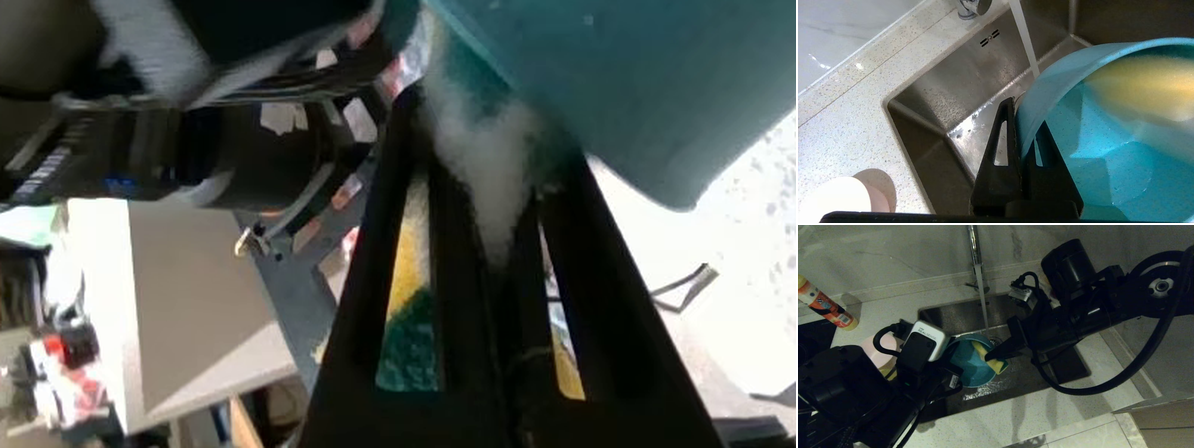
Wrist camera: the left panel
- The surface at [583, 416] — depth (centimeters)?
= 8.7
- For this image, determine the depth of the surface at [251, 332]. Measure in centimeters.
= 178.4
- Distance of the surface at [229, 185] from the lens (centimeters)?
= 55.4
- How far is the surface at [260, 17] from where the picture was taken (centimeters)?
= 16.4
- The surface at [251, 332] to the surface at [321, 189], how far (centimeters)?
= 123.0
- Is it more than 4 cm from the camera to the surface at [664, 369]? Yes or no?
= yes
